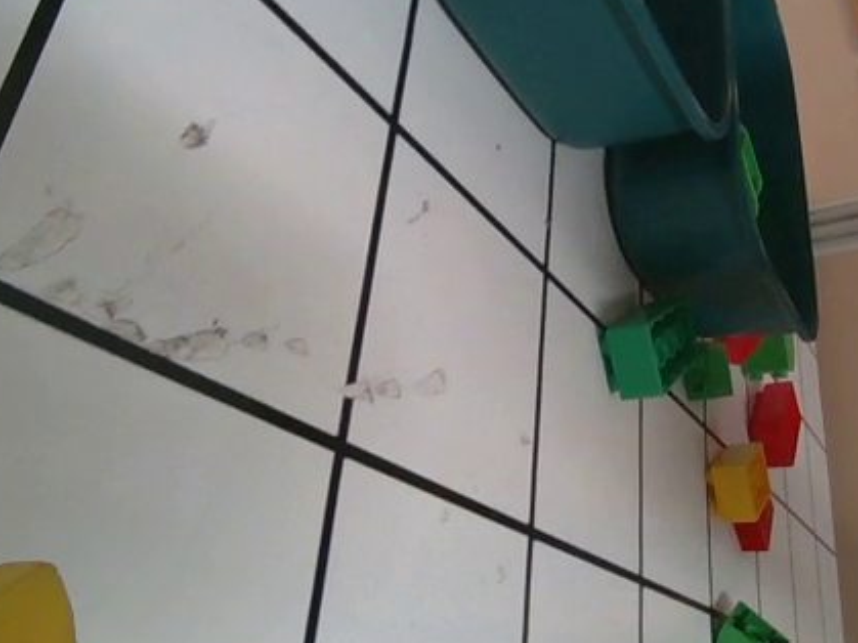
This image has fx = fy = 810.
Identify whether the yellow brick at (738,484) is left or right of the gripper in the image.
Right.
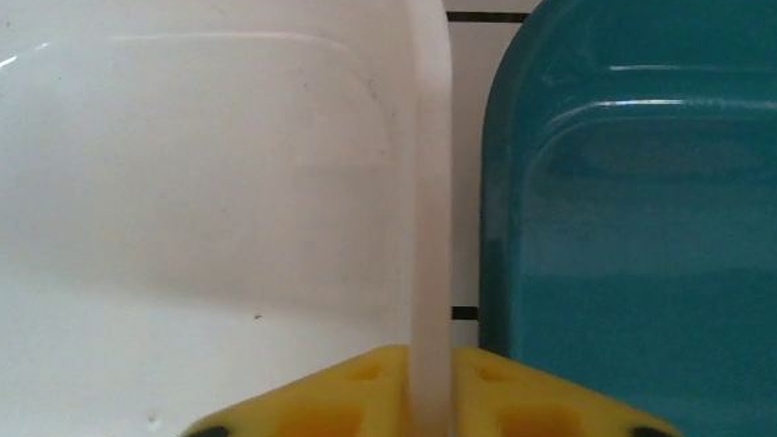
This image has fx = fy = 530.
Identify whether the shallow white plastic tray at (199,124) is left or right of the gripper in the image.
Left.
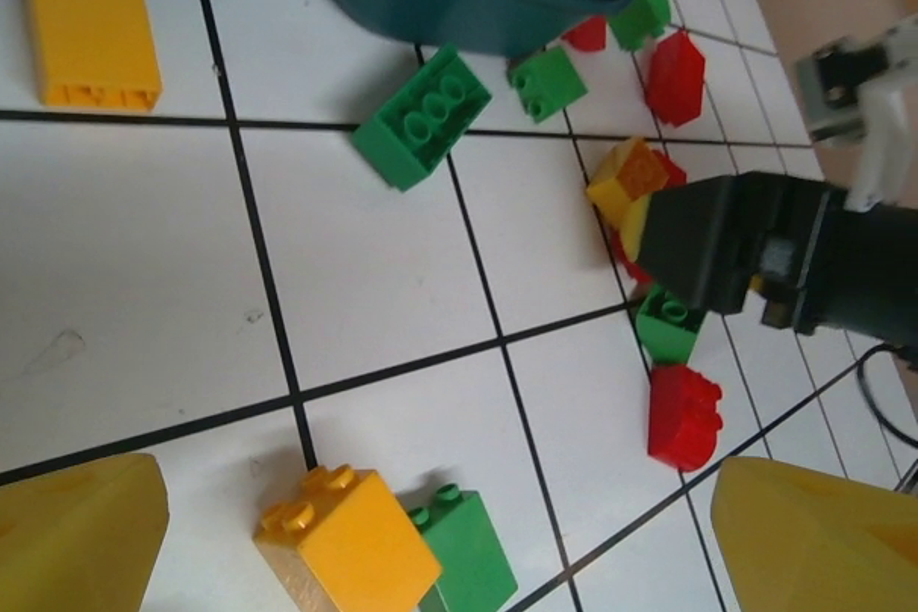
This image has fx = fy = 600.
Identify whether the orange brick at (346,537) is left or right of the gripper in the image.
Left.
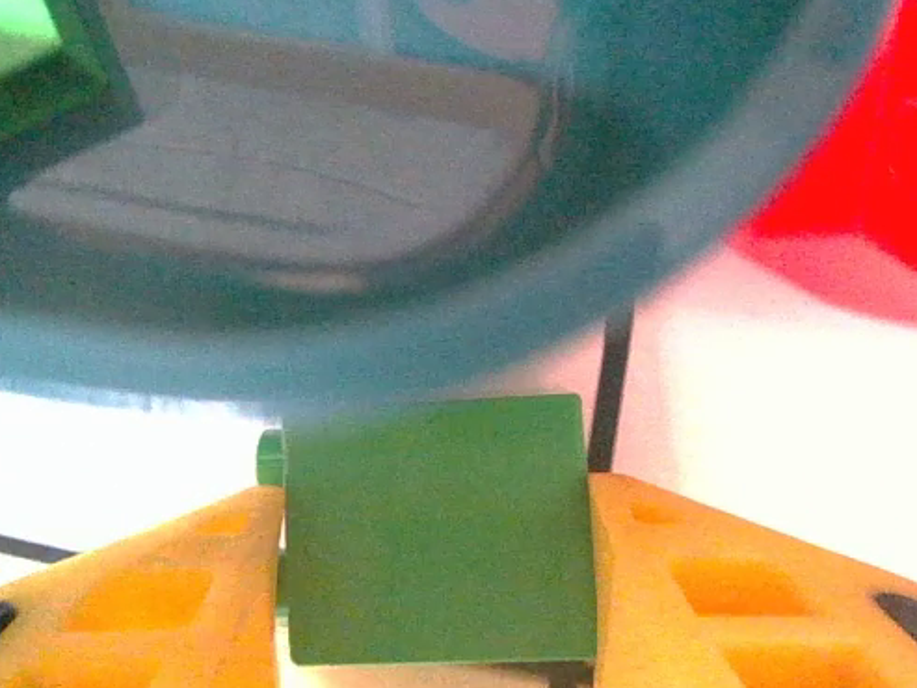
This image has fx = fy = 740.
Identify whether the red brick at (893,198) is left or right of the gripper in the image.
Right.
